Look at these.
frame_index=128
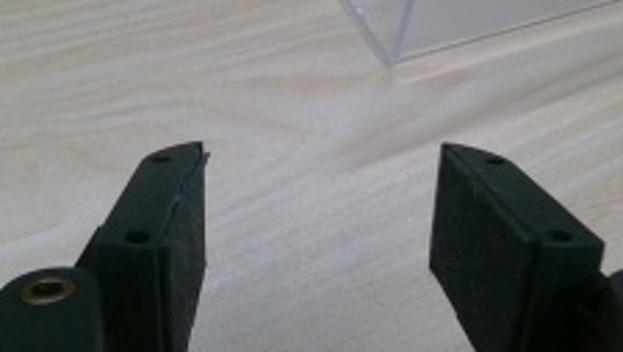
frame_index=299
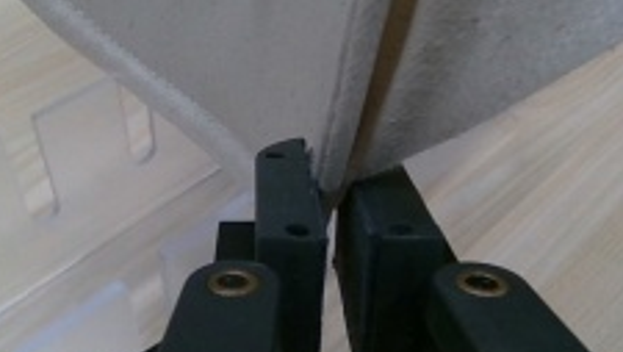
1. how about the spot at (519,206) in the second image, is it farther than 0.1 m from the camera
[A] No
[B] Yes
B
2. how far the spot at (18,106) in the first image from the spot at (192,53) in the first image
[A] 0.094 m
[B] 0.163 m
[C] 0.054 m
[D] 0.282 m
C
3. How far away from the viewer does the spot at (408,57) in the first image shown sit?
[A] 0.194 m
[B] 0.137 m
A
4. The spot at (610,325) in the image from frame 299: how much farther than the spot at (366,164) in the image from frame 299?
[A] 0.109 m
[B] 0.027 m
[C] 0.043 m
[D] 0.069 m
A
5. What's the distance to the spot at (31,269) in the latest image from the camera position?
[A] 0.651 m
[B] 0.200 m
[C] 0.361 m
B
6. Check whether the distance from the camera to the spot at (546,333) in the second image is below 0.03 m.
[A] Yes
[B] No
B
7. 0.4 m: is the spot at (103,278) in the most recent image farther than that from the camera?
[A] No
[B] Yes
A
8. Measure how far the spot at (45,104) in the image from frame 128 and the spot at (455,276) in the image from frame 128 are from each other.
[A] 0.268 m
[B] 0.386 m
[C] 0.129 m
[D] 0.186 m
C
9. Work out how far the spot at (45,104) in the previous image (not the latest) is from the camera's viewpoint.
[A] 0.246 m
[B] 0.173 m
B
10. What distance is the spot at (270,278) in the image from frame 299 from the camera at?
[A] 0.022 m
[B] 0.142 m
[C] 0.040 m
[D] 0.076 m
D
